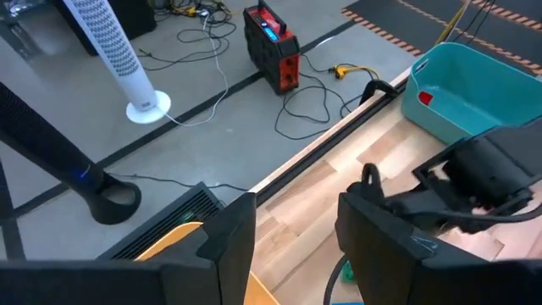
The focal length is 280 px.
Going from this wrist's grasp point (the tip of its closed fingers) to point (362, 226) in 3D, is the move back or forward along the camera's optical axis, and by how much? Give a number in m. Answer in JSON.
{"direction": "back", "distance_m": 0.028}

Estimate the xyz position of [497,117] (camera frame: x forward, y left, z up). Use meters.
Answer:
(0.651, -0.538, 0.091)

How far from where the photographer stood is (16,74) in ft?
7.099

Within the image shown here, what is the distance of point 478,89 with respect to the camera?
656 millimetres

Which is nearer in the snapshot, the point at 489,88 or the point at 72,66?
the point at 489,88

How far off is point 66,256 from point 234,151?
1.005 m

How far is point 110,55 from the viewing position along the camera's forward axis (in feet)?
4.737

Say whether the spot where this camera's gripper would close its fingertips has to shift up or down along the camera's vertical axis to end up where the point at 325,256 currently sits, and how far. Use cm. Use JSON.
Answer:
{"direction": "down", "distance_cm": 16.7}

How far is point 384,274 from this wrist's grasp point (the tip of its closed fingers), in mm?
45

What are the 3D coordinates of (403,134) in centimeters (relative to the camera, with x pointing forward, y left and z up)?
(64.9, -30.9, 5.0)

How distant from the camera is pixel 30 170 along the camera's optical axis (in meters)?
1.648

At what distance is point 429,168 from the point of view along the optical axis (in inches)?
11.60

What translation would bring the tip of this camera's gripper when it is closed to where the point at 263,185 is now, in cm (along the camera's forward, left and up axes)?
(46.4, 3.0, -4.5)

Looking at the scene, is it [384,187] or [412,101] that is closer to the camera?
[384,187]

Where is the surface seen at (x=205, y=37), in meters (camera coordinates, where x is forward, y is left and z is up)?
(2.292, 0.571, 0.986)

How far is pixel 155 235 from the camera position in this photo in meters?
0.870

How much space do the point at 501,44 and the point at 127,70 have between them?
2642mm

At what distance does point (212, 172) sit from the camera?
1.588 meters

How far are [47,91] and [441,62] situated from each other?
252.0 cm

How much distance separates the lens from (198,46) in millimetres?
2237

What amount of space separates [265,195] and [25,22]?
10.832 ft

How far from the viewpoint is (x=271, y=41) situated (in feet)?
5.331

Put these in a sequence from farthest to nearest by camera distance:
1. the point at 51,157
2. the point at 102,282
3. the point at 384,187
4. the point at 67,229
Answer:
the point at 67,229 > the point at 51,157 > the point at 384,187 > the point at 102,282

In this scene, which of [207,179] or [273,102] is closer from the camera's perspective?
[207,179]

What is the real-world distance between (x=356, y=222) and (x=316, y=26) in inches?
99.89

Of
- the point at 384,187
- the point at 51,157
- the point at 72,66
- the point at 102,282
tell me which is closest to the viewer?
the point at 102,282

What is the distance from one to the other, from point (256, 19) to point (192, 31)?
881mm
